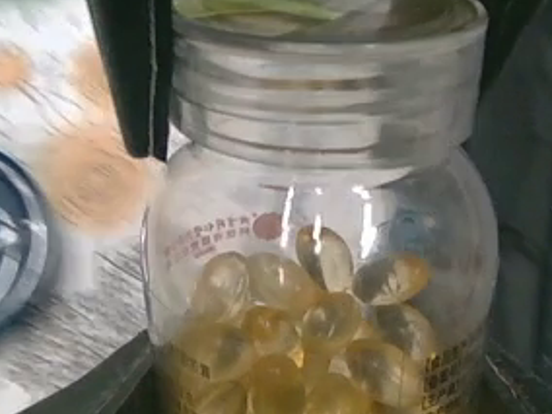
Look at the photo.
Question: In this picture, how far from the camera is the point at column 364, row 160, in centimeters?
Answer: around 8.7 centimeters

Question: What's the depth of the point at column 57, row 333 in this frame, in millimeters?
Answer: around 259 millimeters

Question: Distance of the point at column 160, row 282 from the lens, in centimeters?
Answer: around 10.5 centimeters

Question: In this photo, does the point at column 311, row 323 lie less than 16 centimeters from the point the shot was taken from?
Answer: yes

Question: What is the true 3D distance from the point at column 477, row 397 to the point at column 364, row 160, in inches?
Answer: around 1.8 inches

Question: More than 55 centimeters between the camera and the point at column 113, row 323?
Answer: no

